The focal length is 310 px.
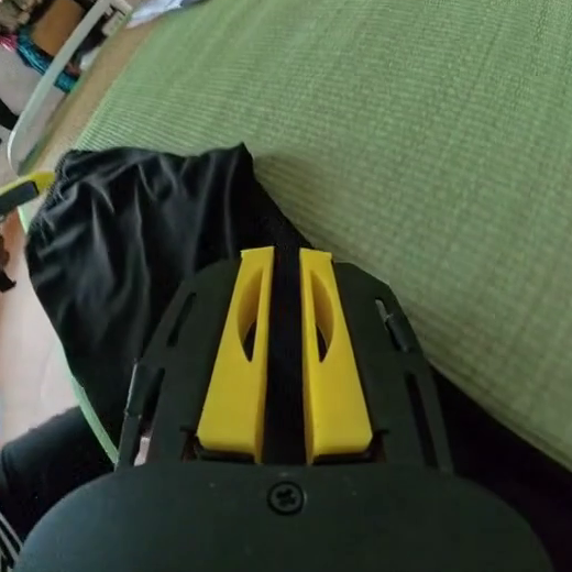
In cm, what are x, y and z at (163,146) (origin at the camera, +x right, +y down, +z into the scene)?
(-16.7, -18.4, 37.3)

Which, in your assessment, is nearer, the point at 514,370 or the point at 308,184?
the point at 514,370

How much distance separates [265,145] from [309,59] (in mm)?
114

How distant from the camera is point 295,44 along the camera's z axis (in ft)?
0.97

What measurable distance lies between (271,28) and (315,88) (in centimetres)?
15.6

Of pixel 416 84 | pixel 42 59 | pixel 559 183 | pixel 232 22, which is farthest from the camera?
pixel 42 59

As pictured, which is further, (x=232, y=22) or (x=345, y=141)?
(x=232, y=22)

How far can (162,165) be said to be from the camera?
0.32 m

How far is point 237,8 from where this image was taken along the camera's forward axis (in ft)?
1.20

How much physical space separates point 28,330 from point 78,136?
1967mm

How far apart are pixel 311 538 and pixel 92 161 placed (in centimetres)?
51.6

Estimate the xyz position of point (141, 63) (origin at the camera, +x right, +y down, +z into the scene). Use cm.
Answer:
(-29.0, -43.3, 47.6)

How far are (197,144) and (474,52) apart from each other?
31.3 centimetres

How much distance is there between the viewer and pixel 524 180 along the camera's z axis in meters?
0.17

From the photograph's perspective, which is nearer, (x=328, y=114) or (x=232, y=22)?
(x=328, y=114)

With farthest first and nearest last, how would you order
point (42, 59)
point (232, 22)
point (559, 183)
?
point (42, 59), point (232, 22), point (559, 183)

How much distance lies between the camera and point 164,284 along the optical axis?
287mm

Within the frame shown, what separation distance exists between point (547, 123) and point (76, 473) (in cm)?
63.7

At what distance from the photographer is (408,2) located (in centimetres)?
22.9

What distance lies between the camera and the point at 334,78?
0.26 meters

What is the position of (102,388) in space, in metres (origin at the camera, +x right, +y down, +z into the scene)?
(-0.194, 0.112, 0.289)

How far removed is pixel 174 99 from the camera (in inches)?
15.24

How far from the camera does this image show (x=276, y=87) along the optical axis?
0.30 metres
